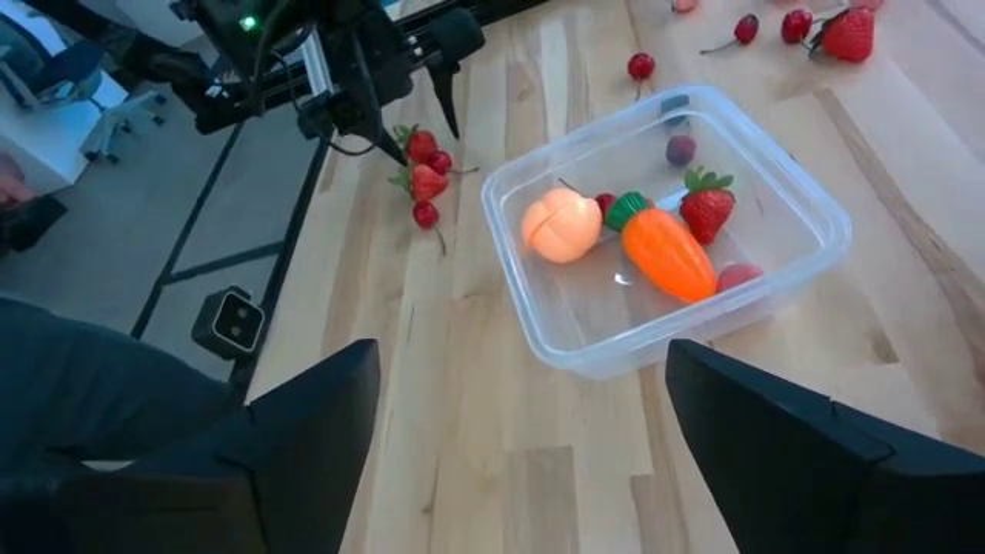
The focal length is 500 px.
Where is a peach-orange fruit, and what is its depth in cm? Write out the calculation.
Position in the image: (562, 223)
Opposite edges: (524, 210), (596, 241)
Size in pixels = sqrt((596 - 524)^2 + (241 - 210)^2) = 78 px
Actual size: about 5.4 cm
Depth = focal length * actual size / size in pixels = 500 * 5.4 / 78 = 34.6 cm
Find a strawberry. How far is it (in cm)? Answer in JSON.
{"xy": [707, 206], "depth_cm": 31.7}
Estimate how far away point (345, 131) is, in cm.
45.8
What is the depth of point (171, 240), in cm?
253.6
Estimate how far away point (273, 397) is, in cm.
7.6
